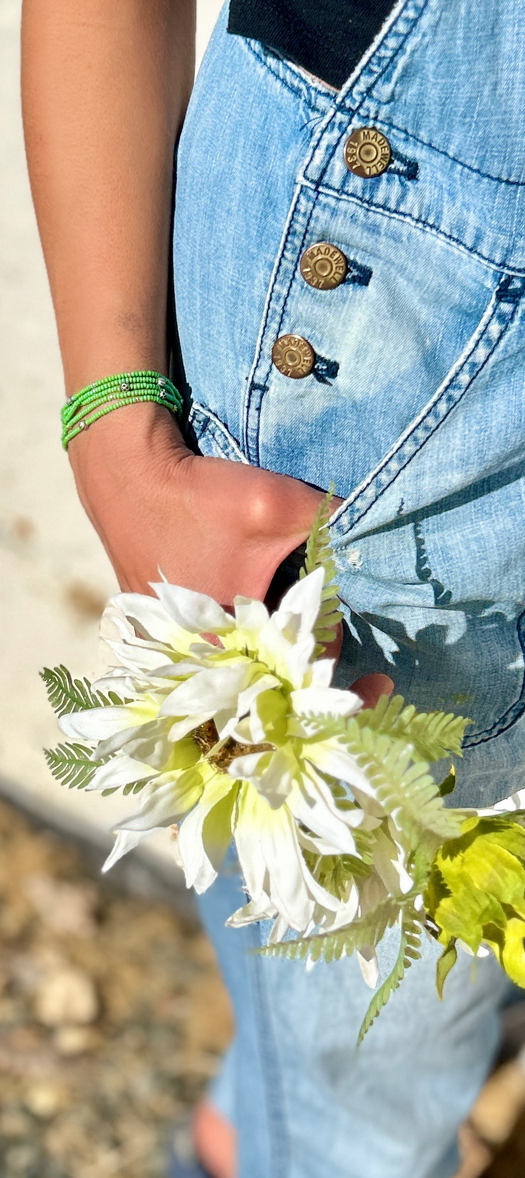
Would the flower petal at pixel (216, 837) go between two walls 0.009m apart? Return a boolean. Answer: False
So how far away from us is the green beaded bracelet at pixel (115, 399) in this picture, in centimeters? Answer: 70.9cm.
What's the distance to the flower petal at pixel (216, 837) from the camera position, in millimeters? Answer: 567mm.
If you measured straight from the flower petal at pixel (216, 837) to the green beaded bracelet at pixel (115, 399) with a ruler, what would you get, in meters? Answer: 0.254m.
